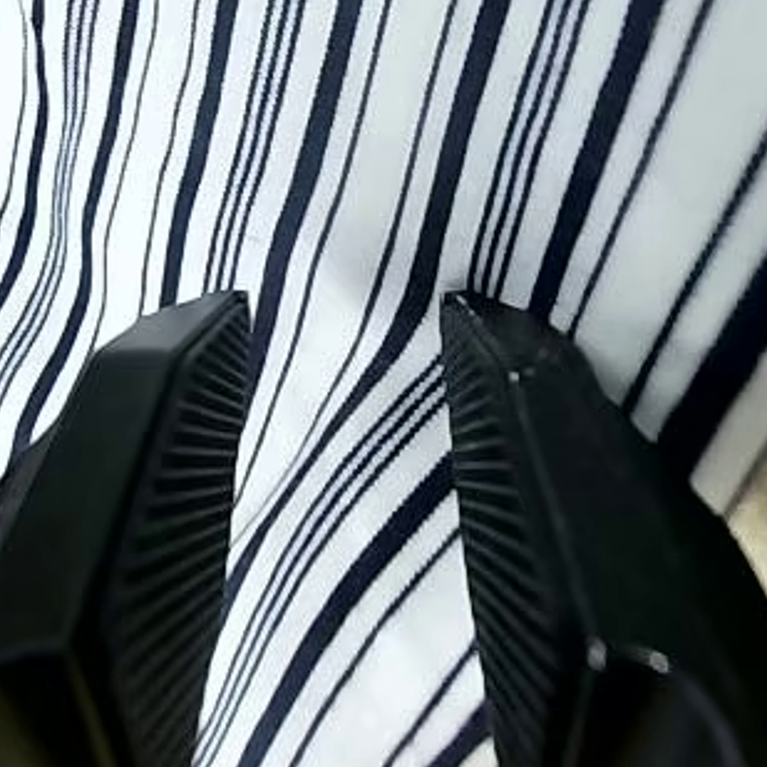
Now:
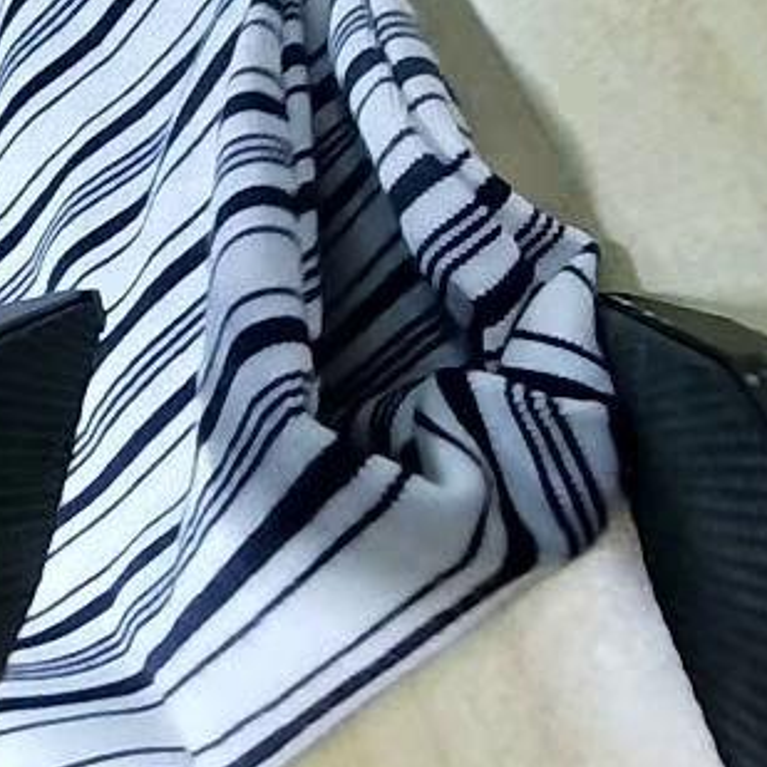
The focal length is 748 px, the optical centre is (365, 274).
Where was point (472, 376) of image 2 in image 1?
moved
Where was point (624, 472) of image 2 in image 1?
moved
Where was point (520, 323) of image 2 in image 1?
moved
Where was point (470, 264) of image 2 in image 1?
moved
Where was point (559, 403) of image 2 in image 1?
moved
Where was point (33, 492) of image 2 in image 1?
on the gripper
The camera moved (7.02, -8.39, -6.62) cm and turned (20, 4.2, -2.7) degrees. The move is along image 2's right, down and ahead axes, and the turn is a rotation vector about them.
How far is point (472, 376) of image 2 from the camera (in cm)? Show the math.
Same point in image 1: it moved, so can't triangulate
Depth by eye ≈ 8.9 cm
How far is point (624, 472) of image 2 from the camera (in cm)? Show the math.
Same point in image 1: it moved, so can't triangulate
Depth by eye ≈ 8.4 cm
